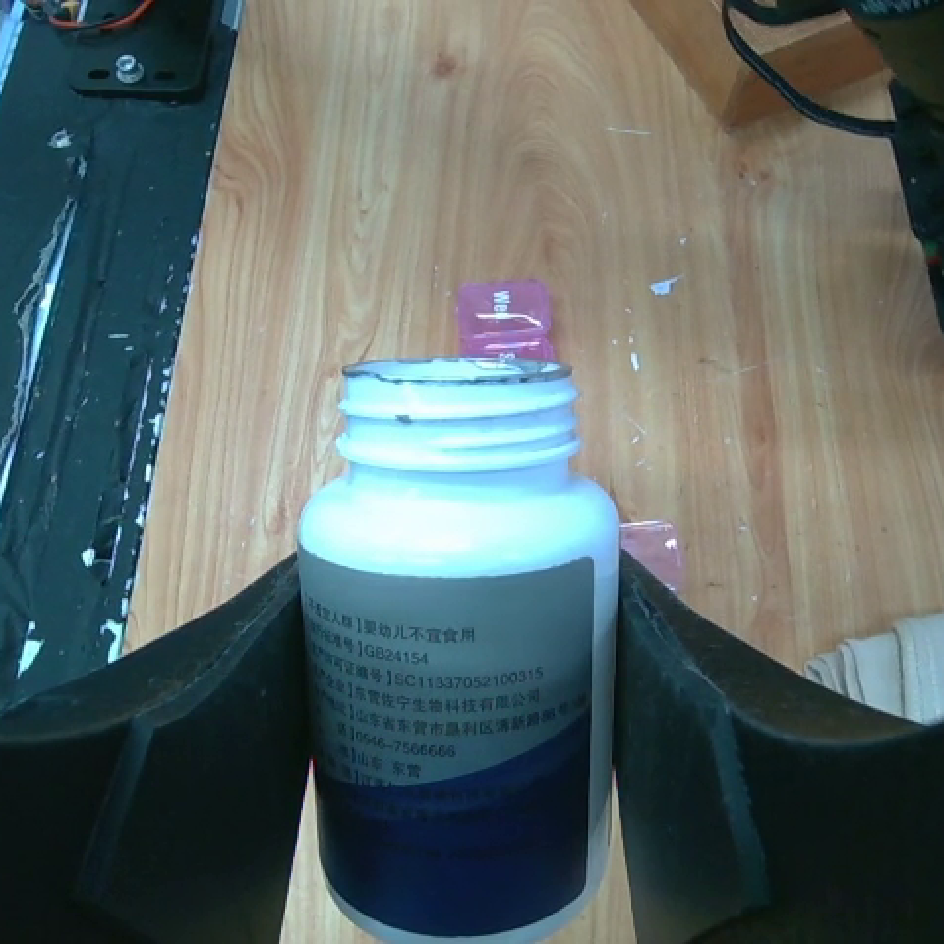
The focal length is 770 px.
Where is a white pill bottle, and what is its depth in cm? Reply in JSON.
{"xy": [459, 559], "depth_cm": 9.7}
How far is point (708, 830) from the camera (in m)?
0.07
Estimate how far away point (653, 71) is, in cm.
40.4
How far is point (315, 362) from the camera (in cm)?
34.9
